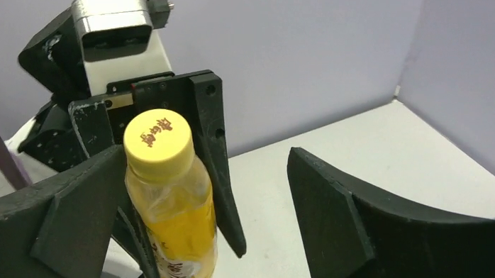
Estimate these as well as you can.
**Question:** Which side should the gripper move toward to decrease its distance from the yellow cap at <158, 142>?
**Answer:** left

**Question:** Looking at the picture, is the yellow cap at <158, 142> down or up from the yellow juice bottle? Just say which.
**Answer:** up

**Question:** The yellow juice bottle left or right of gripper?
**Answer:** left

